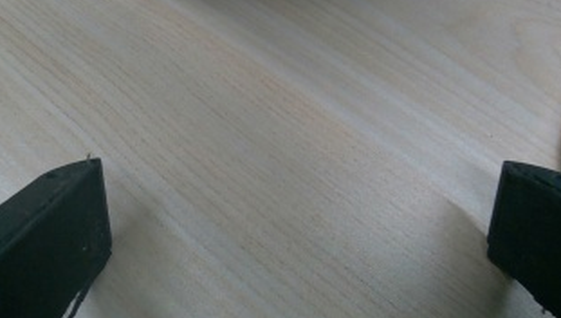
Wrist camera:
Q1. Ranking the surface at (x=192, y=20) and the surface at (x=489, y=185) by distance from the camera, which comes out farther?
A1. the surface at (x=192, y=20)

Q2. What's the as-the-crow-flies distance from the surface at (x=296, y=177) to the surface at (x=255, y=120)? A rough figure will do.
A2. ~2cm

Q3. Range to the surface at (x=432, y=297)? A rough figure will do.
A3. ~9cm

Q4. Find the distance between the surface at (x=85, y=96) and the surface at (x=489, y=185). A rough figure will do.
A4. ~12cm

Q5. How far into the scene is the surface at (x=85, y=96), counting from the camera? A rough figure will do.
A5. ~11cm

